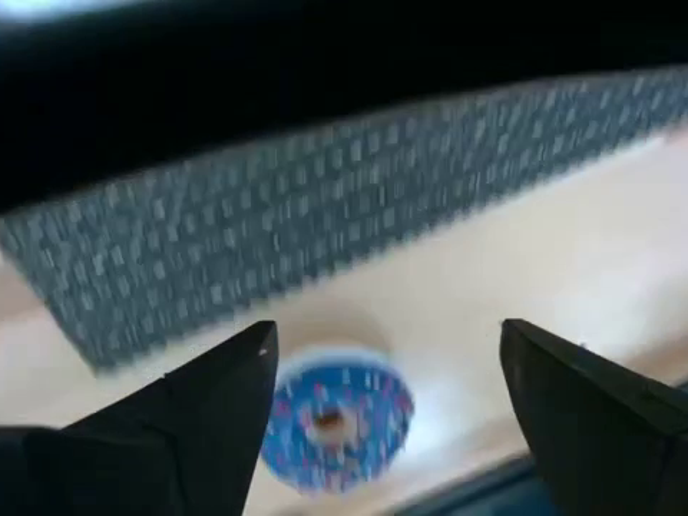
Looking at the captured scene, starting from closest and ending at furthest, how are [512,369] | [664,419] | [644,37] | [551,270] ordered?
[664,419]
[512,369]
[644,37]
[551,270]

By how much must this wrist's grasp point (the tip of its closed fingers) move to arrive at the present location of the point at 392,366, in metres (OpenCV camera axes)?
(0.004, 0.015, 0.044)

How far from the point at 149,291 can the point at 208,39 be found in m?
0.068

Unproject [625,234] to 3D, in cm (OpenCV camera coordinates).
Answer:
(9.1, -0.8, 14.7)

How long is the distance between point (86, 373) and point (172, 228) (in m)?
0.054

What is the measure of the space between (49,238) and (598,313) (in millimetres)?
170

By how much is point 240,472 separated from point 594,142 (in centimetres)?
12.7

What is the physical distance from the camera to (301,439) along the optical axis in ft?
0.450

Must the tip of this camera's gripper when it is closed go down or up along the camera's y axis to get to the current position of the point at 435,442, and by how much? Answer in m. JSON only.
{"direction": "down", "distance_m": 0.048}

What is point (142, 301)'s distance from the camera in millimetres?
131

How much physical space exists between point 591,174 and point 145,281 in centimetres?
13.3

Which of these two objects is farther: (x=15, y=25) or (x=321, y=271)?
(x=321, y=271)

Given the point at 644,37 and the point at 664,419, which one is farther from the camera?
the point at 644,37

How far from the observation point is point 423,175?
0.129 metres

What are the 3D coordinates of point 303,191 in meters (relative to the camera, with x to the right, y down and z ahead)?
(-0.011, -0.018, 0.126)

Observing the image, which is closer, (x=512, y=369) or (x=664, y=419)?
(x=664, y=419)

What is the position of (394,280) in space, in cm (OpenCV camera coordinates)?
(1.5, 0.7, 14.1)

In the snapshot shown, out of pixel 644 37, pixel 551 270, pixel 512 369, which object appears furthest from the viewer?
pixel 551 270

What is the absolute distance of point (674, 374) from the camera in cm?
17.5

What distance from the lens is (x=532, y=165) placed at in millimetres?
133

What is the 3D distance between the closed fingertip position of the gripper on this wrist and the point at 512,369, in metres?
0.027

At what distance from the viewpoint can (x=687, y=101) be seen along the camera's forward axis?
132 mm

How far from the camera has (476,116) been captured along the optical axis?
125mm

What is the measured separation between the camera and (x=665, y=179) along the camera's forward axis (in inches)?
5.57

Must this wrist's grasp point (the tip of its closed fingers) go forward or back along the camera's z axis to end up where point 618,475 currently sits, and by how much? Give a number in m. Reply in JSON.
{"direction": "back", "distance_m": 0.042}

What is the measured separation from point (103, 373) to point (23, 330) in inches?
0.96

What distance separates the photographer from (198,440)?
0.213ft
